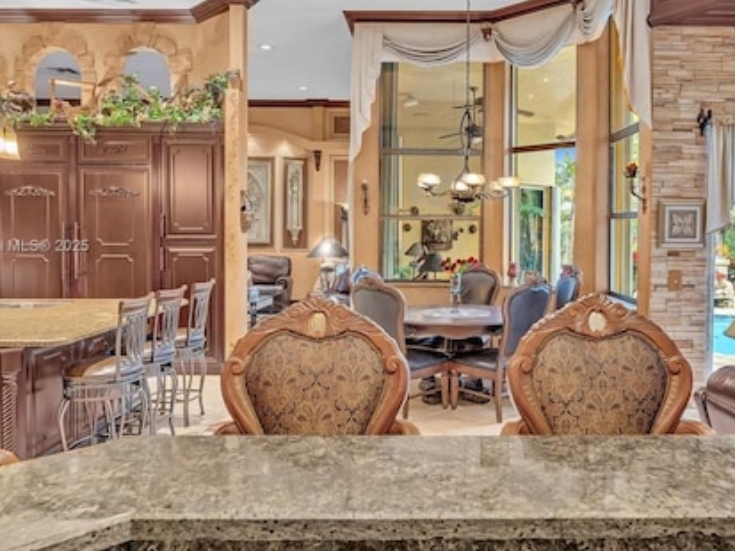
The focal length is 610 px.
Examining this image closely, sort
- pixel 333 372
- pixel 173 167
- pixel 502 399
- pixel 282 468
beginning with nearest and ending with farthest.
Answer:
pixel 282 468, pixel 333 372, pixel 502 399, pixel 173 167

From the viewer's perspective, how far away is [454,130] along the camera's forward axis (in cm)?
670

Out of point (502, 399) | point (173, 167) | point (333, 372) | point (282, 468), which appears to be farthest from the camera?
point (173, 167)

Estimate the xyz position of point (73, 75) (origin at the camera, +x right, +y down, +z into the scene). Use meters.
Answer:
(-4.11, -2.85, 9.04)

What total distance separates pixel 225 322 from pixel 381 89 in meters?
3.05

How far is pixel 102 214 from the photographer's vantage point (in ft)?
20.2

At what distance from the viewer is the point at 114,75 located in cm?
627

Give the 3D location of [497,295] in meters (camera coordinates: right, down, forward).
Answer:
(1.26, 0.19, 5.80)

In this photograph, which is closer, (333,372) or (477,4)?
(333,372)

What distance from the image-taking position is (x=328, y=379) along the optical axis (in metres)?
1.87

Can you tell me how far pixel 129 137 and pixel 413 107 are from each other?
294 cm

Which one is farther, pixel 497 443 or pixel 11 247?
pixel 11 247

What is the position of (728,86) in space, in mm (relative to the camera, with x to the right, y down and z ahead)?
(2567, -1347, 4060)

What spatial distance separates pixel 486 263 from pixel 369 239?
1.29 meters

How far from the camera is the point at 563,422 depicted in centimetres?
182

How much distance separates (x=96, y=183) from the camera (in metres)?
6.12

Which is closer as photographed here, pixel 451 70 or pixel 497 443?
pixel 497 443

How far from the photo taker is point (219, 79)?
5.66 meters

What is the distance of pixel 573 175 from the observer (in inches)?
235

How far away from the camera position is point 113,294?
241 inches

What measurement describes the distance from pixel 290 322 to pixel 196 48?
501cm

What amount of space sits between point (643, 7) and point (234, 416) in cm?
398

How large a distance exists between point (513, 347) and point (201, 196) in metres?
3.31
